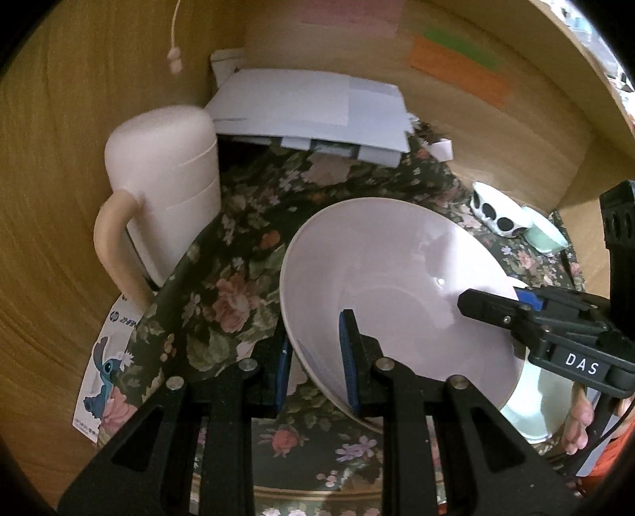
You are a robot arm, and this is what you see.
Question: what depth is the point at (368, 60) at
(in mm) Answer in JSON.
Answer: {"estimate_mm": 288}

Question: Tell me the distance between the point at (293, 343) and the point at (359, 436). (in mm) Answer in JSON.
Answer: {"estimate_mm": 110}

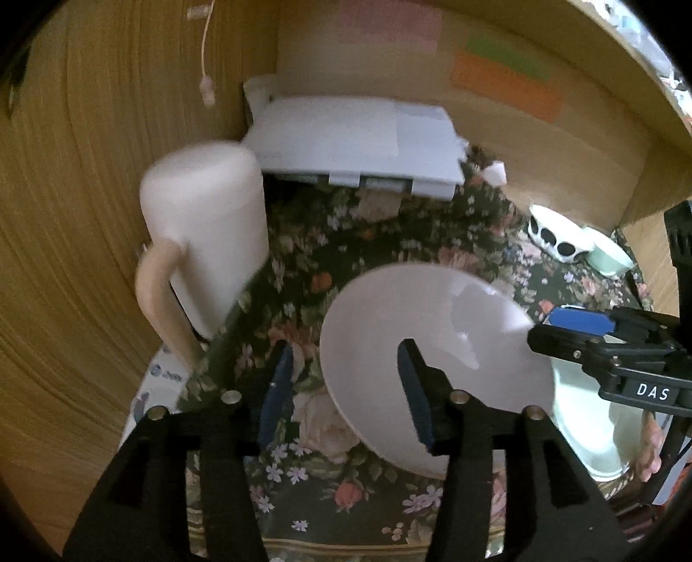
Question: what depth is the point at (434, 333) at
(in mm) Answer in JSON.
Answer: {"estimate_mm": 197}

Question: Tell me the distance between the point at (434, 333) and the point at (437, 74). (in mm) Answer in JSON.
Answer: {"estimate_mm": 365}

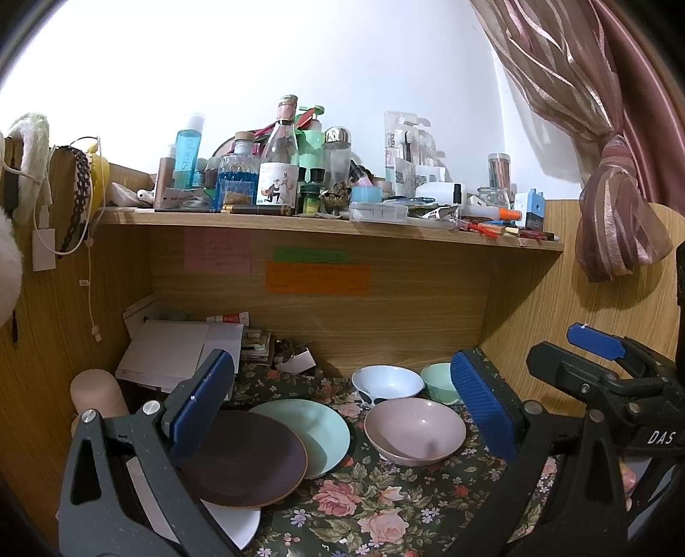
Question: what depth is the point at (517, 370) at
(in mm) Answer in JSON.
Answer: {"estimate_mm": 453}

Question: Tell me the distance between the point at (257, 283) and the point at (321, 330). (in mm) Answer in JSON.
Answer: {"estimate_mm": 164}

